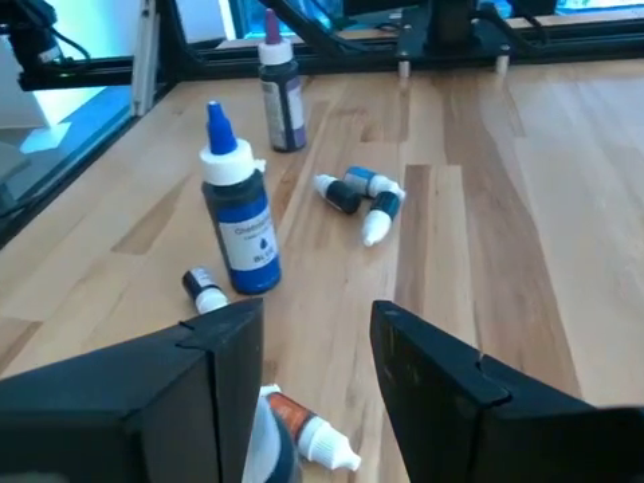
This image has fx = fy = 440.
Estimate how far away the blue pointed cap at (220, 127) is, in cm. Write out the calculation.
Physical span ≈ 2.5 cm
Edge pixels: (218, 103), (224, 153)
Span in pixels = √((224 - 218)² + (153 - 103)²) = 50 px
Depth = focal length × physical span / span in pixels = 440 × 2.5 / 50 = 22.0 cm
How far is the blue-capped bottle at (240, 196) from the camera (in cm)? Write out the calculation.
Physical span ≈ 3.1 cm
Edge pixels: (207, 202), (265, 192)
Span in pixels = √((265 - 207)² + (202 - 192)²) = 59 px
Depth = focal length × physical span / span in pixels = 440 × 3.1 / 59 = 23.1 cm
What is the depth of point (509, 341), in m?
0.223
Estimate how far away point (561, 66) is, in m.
0.471
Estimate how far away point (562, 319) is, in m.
0.228
